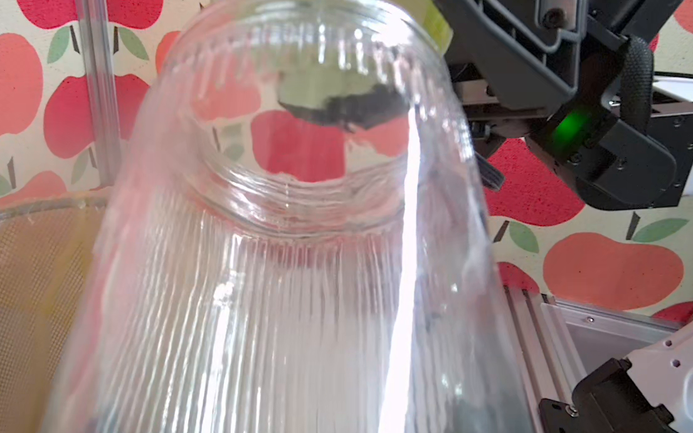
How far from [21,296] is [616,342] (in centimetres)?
79.0

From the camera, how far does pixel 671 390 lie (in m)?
0.41

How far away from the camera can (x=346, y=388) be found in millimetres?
66

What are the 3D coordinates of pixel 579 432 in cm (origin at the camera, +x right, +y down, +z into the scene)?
(26.1, 23.0, 55.9)

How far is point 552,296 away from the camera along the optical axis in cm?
78.1

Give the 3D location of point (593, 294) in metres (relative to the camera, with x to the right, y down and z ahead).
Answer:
(0.390, 0.114, 0.770)

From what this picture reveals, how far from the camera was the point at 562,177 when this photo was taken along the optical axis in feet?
0.84

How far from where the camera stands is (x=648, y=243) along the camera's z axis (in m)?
0.71

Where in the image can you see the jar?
(283, 267)

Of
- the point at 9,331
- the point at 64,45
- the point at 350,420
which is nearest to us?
the point at 350,420

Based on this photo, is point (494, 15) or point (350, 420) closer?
point (350, 420)

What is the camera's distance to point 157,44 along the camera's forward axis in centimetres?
64.5

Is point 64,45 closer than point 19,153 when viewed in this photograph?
No

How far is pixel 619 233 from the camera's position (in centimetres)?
71.3

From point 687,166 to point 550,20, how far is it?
6.36 inches

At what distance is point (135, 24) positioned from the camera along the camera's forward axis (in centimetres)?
63.4

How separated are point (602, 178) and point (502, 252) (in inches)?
20.78

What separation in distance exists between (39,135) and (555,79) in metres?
0.70
